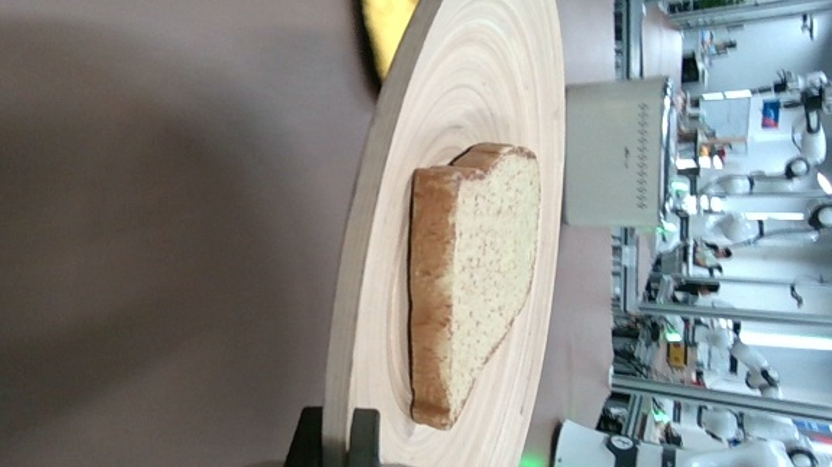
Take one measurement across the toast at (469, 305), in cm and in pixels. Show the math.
True span ≈ 12.1 cm
Edge pixels: (465, 405), (478, 145)
Apparent span = √((478 - 465)² + (405 - 145)²) = 260 px
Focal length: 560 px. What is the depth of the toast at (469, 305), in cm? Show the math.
Depth = focal length · true span / apparent span = 560 · 12.1 / 260 = 26.1 cm
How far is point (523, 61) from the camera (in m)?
0.281
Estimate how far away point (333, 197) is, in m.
0.422
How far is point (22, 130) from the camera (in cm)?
22.8
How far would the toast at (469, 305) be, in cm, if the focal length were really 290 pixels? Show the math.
Depth = focal length · true span / apparent span = 290 · 12.1 / 260 = 13.5 cm
